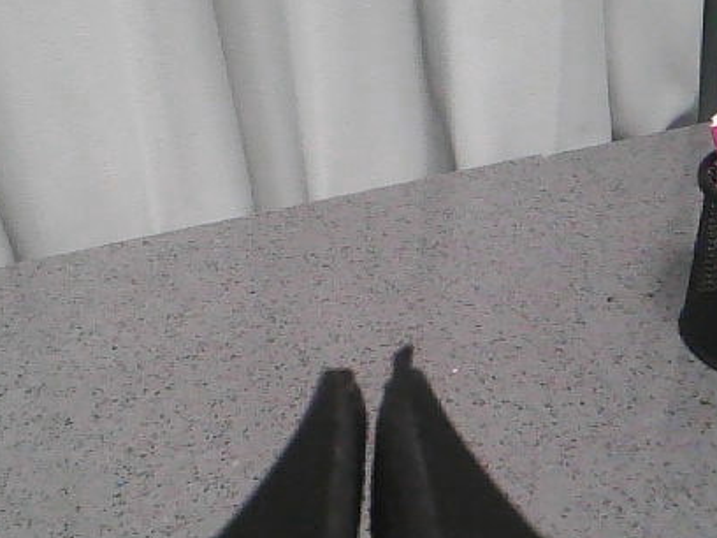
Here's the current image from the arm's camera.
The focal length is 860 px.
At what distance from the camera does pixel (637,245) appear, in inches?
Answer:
I'd estimate 21.4in.
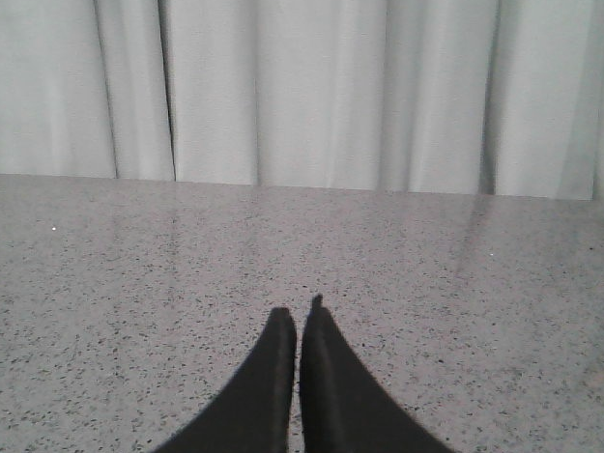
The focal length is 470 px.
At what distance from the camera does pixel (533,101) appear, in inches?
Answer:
I'd estimate 23.1in.
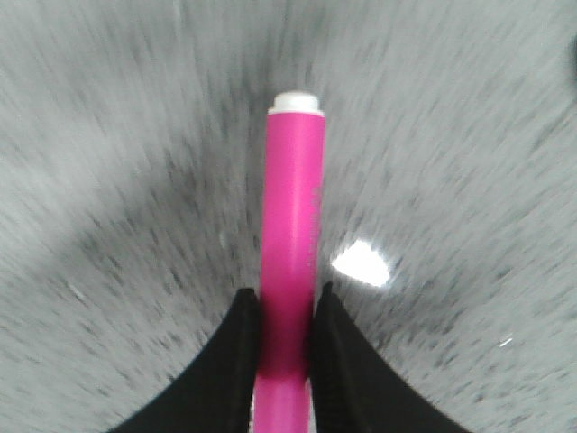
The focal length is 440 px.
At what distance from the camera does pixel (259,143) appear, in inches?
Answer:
I'd estimate 5.9in.
